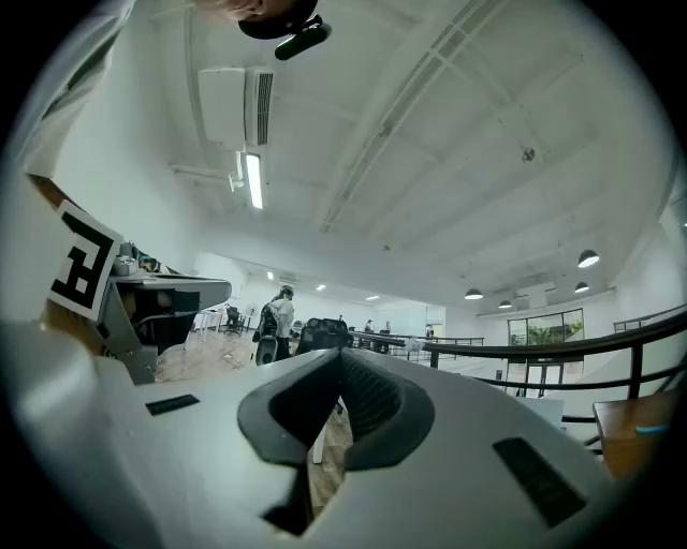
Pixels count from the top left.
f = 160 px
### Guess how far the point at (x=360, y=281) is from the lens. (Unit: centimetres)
410.4 cm

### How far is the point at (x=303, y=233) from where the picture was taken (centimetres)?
386.2 cm

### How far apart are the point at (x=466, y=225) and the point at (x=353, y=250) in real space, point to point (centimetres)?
273.2 cm

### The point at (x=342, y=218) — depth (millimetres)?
3653 mm

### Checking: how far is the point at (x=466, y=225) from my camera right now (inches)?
117.7 in

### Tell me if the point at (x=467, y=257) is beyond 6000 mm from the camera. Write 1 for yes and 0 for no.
0

